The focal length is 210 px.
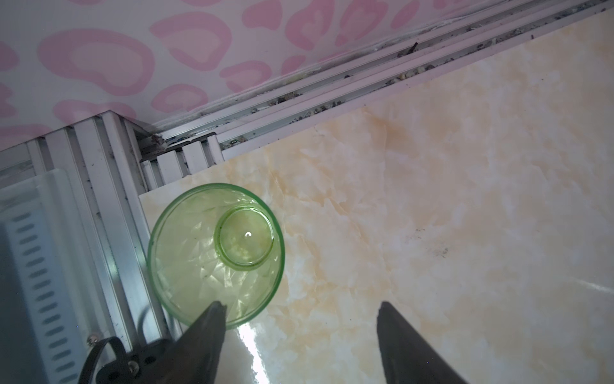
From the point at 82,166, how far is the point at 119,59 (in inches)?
4.70

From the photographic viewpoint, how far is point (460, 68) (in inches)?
9.50

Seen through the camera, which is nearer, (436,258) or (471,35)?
(436,258)

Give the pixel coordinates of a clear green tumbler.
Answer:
(216,252)

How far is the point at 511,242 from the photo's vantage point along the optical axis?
23.0 centimetres

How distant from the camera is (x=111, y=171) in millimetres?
222

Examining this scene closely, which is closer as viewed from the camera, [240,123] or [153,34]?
[153,34]

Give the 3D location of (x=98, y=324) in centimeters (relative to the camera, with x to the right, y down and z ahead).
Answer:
(-19.4, 12.0, 20.7)

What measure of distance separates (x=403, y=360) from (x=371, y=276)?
15.9 cm

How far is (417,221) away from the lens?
0.228m

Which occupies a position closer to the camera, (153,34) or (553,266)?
(153,34)

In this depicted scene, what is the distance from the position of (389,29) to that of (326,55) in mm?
86

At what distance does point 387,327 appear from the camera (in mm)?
83

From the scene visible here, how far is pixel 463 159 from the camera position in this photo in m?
0.234

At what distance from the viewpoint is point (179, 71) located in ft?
0.691

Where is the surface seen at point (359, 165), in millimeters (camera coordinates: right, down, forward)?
(65, -26, 230)

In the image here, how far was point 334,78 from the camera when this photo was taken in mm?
290
